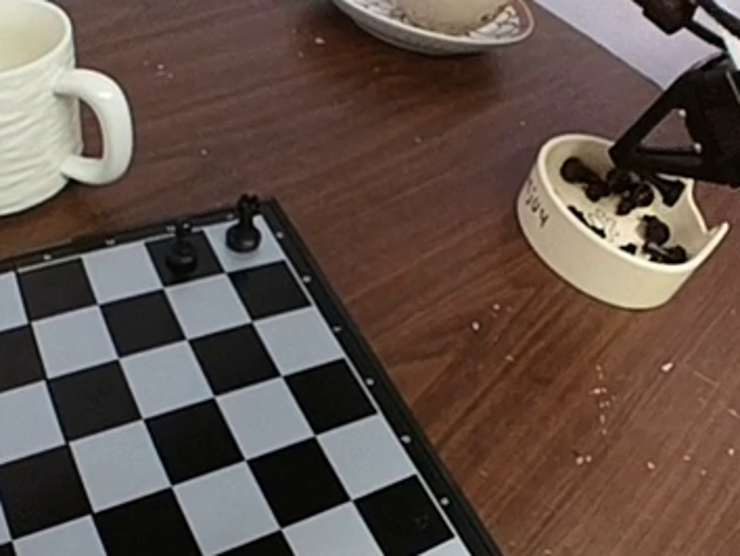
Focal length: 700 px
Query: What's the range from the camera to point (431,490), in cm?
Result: Close to 28.0 cm.
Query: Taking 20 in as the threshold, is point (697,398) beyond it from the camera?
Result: No
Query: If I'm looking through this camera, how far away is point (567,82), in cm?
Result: About 61.6 cm.
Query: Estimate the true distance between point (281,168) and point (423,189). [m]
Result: My estimate is 0.090 m.
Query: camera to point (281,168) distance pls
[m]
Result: Maybe 0.421 m.
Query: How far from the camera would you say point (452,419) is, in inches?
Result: About 12.9 in from the camera.
